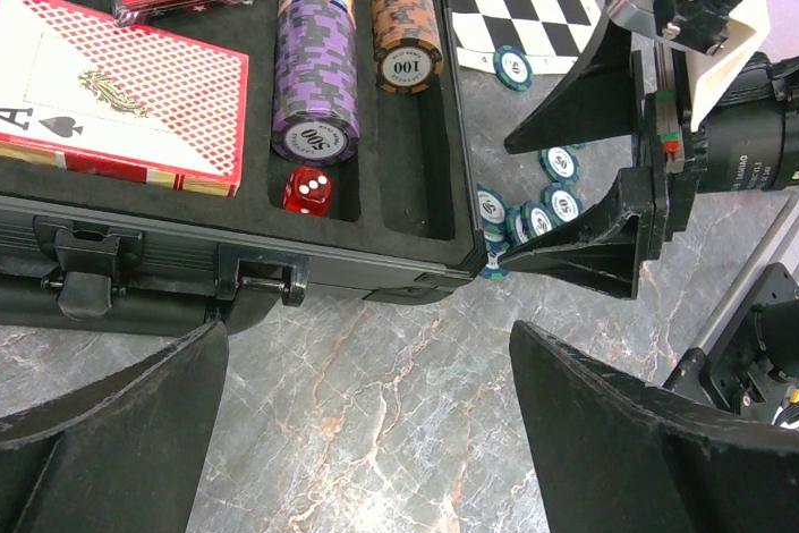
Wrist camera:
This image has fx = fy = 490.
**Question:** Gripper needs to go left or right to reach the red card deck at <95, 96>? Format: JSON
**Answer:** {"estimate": "left"}

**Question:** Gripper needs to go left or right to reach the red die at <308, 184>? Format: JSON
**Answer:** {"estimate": "left"}

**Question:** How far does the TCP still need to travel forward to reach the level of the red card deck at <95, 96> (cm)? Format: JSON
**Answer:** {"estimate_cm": 7.8}

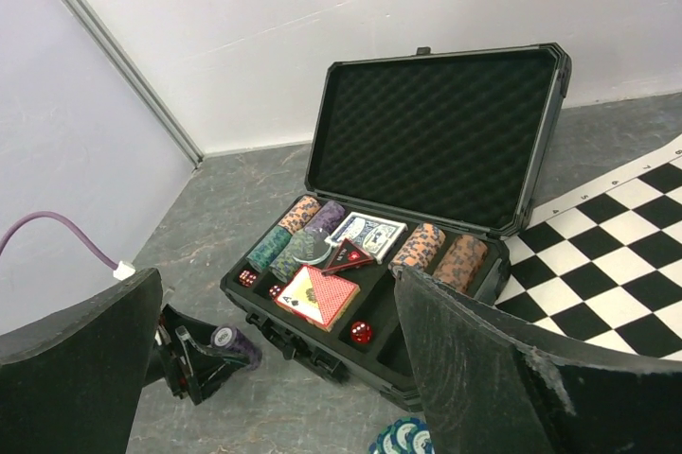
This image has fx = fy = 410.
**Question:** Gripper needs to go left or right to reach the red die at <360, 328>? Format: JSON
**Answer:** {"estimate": "right"}

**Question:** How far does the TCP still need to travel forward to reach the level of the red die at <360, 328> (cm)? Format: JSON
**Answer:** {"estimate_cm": 11.8}

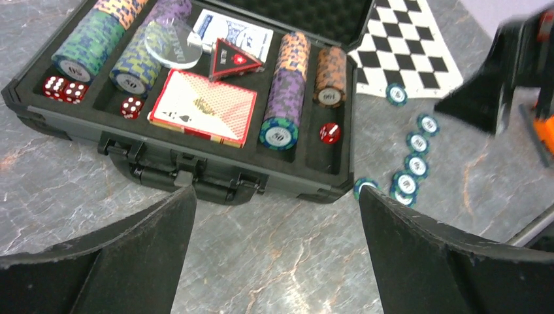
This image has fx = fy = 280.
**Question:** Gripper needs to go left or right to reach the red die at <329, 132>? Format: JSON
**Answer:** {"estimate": "right"}

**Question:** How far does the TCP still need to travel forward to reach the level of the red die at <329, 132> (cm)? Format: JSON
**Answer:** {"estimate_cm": 14.8}

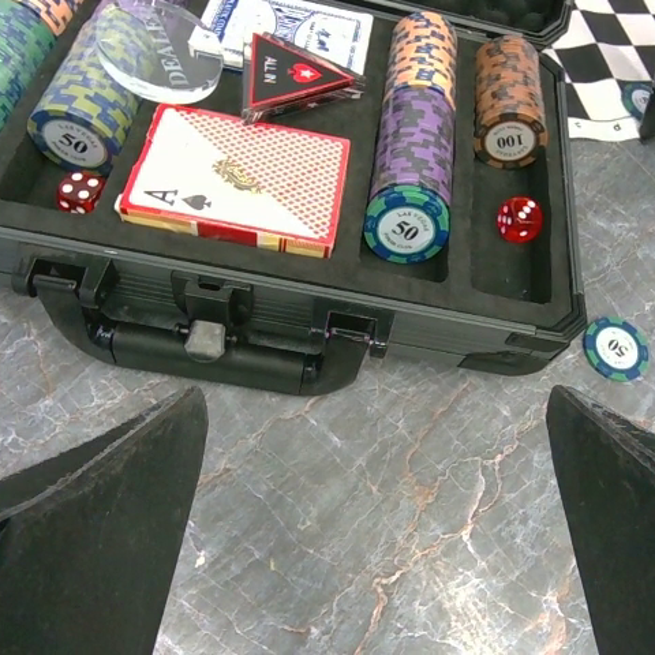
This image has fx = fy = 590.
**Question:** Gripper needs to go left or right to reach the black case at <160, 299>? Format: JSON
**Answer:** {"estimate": "left"}

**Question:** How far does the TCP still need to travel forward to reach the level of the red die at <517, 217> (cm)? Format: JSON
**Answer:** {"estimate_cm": 15.6}

